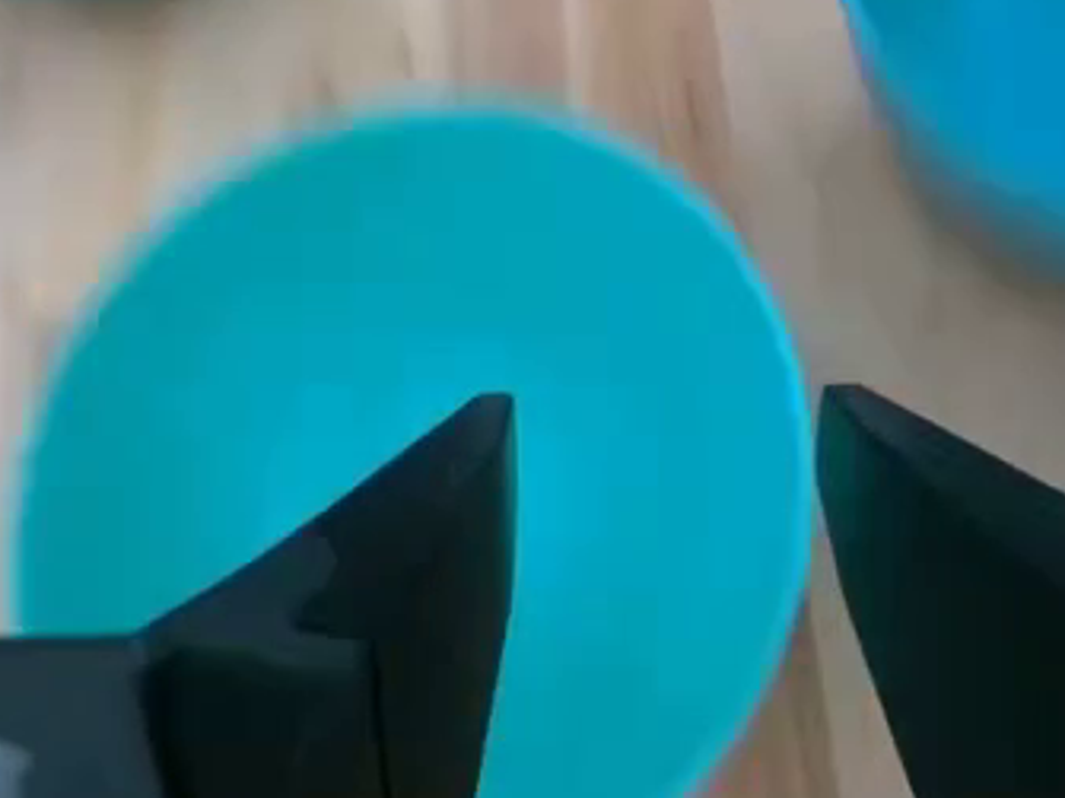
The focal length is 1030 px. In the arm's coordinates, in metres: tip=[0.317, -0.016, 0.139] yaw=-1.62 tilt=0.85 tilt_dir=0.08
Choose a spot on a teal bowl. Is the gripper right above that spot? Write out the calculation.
Teal bowl: pixel (446, 255)
Where the gripper would land: (698, 601)
Gap right in the image ≈ -0.053 m
Gap up in the image ≈ 0.079 m
Image right, in the arm's axes = (cos(yaw), sin(yaw)) = (cos(-1.62), sin(-1.62)) = (-0.049, -0.999)
Image up, in the arm's axes = (-sin(yaw), cos(yaw)) = (0.999, -0.049)
Move = gap right · image right + gap up · image up = -0.053 · (-0.049, -0.999) + 0.079 · (0.999, -0.049) = (0.082, 0.049) m
New position = tip + move = (0.317, -0.016) + (0.082, 0.049) = (0.399, 0.033) m
Length of the move = √(0.082² + 0.049²) = 0.096 m
Lined up (within 0.02 m)? 0.096 ≥ 0.02, so no
